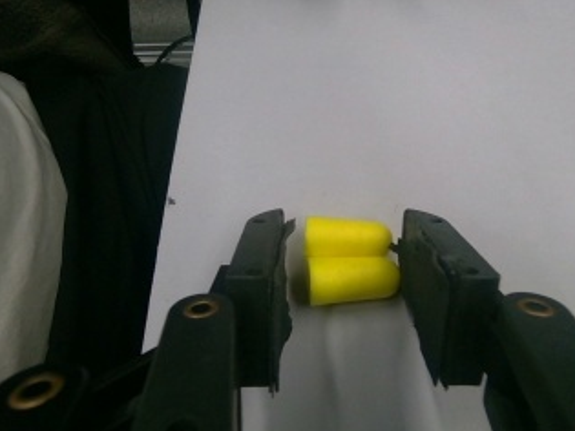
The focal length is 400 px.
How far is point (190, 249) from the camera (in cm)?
11.6
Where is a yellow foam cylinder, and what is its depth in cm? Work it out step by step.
Position in the image: (351, 278)
Edge pixels: (354, 258), (354, 300)
Apparent size = 300 − 258 = 42 px
Real size ≈ 1.1 cm
Depth = focal length × real size / apparent size = 400 × 1.1 / 42 = 10.5 cm
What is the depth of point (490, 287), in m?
0.062
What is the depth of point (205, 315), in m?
0.062
